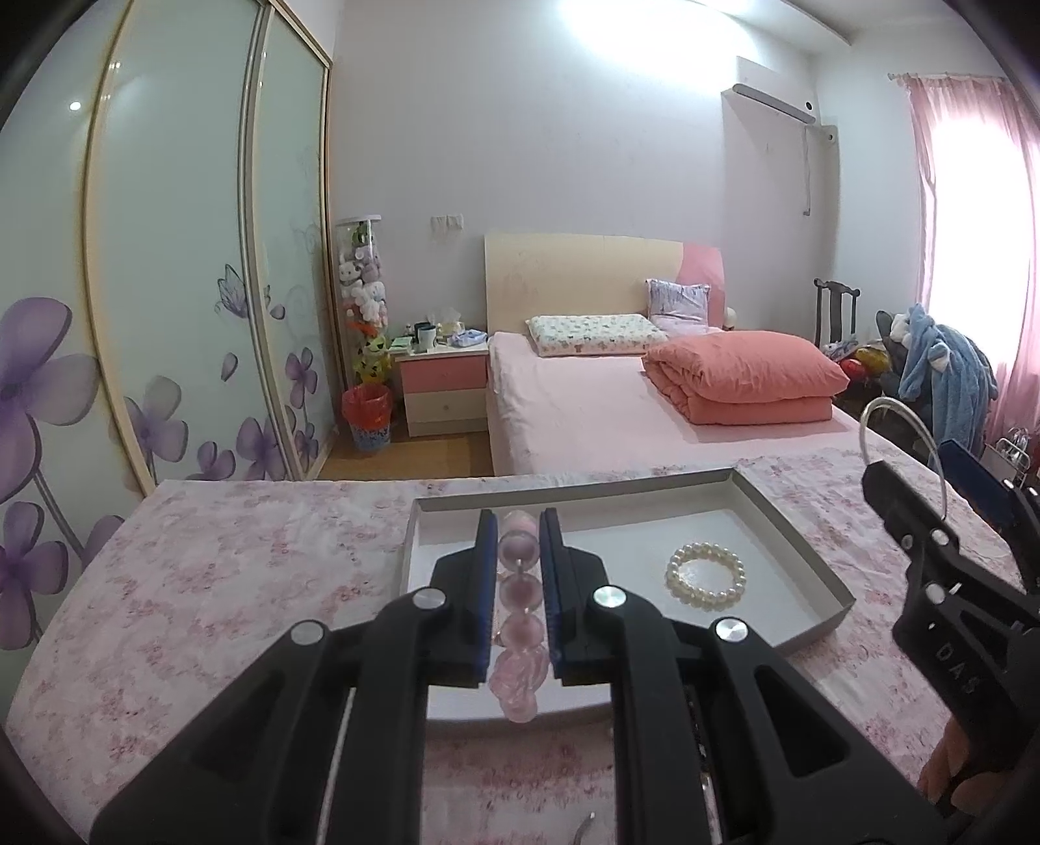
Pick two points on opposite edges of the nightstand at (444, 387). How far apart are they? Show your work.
Physical size ≈ 45.6 cm
Endpoints: (441, 345), (449, 433)
Size in the image = sqrt((449 - 441)^2 + (433 - 345)^2) = 88 px
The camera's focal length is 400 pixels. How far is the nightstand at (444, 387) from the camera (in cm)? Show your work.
Depth = focal length * physical size / size in the image = 400 * 45.6 / 88 = 207.3 cm
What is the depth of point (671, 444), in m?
1.106
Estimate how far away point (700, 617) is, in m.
0.248
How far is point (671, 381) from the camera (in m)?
1.418
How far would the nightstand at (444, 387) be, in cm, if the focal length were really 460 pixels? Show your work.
Depth = focal length * physical size / size in the image = 460 * 45.6 / 88 = 238.4 cm
